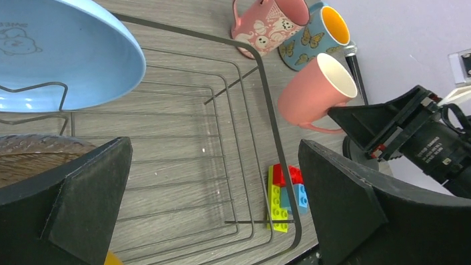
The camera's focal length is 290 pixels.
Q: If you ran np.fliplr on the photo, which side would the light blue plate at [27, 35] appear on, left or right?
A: right
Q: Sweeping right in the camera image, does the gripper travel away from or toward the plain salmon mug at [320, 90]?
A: toward
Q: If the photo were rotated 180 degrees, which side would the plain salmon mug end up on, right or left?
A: left
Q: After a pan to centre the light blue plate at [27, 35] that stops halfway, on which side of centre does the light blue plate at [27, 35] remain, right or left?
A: left
